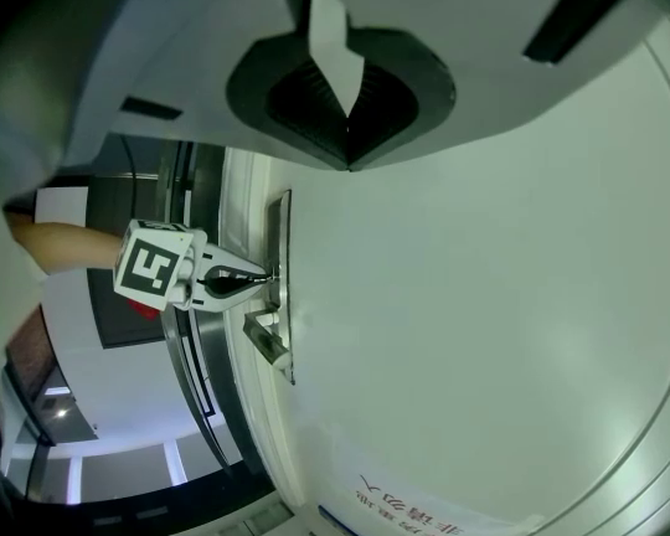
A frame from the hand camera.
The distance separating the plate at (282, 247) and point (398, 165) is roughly 198 millimeters.
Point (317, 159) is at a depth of 88 millimeters.
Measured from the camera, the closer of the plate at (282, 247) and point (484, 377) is point (484, 377).
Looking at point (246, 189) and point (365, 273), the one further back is point (246, 189).
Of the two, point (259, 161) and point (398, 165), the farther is point (259, 161).
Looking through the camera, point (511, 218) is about 91 millimeters away.
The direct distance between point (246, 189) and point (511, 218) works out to 378 millimeters.
